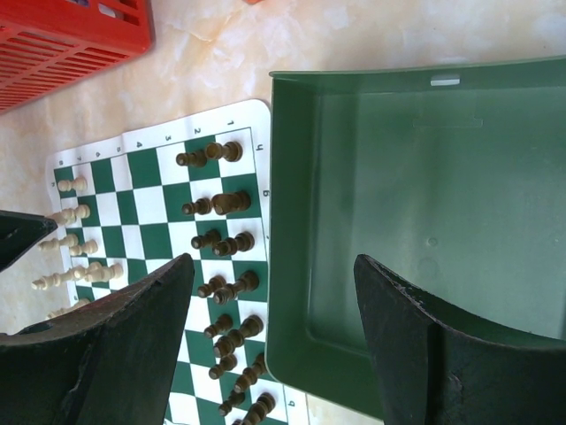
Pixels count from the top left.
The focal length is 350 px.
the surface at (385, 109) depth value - 23 centimeters
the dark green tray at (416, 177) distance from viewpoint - 23 centimeters
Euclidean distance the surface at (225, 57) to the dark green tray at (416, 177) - 18 centimeters
